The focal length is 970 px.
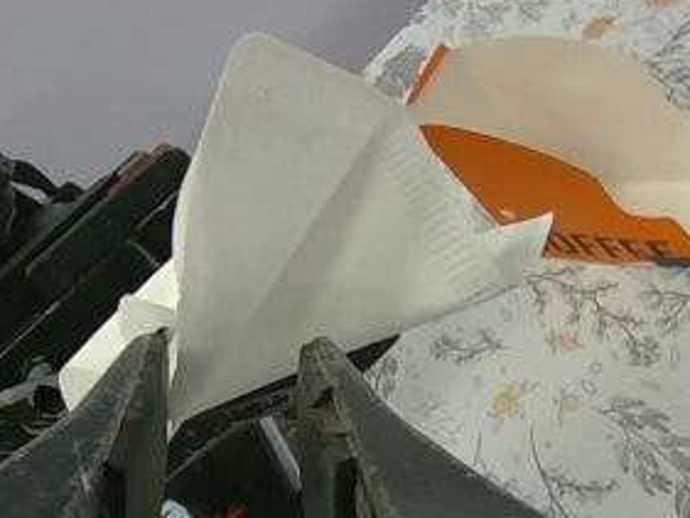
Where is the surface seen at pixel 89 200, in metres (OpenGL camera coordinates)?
(-0.066, 0.015, -0.242)

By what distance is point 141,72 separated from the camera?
2.682 ft

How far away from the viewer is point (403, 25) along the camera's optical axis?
90.1 cm

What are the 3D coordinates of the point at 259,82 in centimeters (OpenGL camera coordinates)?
(-1.6, 3.2, -17.5)

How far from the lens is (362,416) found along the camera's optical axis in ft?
0.36

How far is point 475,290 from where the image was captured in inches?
7.28

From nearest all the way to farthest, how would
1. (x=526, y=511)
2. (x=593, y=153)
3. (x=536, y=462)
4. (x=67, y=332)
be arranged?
(x=526, y=511) → (x=67, y=332) → (x=536, y=462) → (x=593, y=153)

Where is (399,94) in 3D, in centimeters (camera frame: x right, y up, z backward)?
(4.2, 13.2, -78.1)

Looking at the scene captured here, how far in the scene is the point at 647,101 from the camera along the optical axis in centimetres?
51.4

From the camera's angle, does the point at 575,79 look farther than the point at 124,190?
Yes

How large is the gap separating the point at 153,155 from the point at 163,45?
608mm

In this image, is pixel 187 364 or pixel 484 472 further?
pixel 484 472

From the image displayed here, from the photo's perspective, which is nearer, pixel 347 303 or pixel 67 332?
pixel 347 303

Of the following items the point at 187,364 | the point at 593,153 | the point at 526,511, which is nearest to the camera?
the point at 526,511

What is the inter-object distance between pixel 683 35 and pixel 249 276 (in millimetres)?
518

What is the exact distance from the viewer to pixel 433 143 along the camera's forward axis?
52.2 centimetres

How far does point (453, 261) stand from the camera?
0.600 feet

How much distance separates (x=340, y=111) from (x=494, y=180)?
1.169 feet

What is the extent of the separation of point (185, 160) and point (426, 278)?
84mm

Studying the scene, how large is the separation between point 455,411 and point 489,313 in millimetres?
65

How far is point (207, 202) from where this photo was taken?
0.17m

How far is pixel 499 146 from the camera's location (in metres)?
0.49
